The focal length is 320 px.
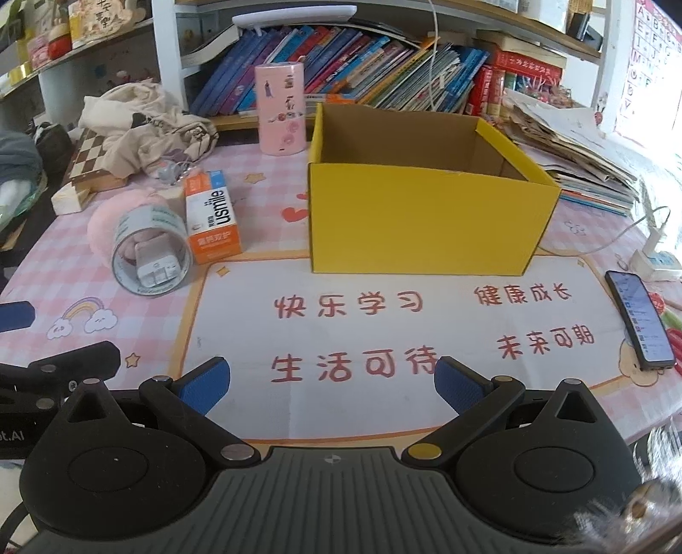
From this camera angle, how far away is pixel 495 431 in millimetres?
67

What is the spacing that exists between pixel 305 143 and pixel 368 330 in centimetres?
40.8

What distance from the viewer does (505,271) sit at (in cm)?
31.3

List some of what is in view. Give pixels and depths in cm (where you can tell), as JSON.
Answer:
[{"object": "white power strip", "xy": [657, 260]}, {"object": "phone", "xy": [640, 324]}, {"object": "pink cylinder", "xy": [281, 111], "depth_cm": 46.4}, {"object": "white charger plug", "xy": [156, 264], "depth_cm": 28.0}, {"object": "pink plush toy", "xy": [107, 217], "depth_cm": 28.2}, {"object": "open yellow cardboard box", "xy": [422, 222], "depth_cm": 26.9}]

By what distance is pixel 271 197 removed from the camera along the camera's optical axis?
42.1cm

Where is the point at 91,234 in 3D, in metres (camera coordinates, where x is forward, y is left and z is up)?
(0.283, 0.269, 0.057)

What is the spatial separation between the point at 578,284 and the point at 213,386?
41.2 centimetres

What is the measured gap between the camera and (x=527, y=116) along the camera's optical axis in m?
0.448

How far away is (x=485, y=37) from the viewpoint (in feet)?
1.701

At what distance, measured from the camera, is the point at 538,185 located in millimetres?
234

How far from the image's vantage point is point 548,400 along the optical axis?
0.068 m

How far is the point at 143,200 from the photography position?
29.1 centimetres

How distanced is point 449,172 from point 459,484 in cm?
23.6

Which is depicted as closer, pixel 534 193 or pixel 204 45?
pixel 534 193

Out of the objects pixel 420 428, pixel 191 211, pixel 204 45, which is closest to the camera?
pixel 420 428

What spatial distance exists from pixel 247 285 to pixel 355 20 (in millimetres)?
570

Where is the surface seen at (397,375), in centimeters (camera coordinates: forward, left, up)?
(24.0, -5.3, -7.1)

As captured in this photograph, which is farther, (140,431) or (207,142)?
(207,142)
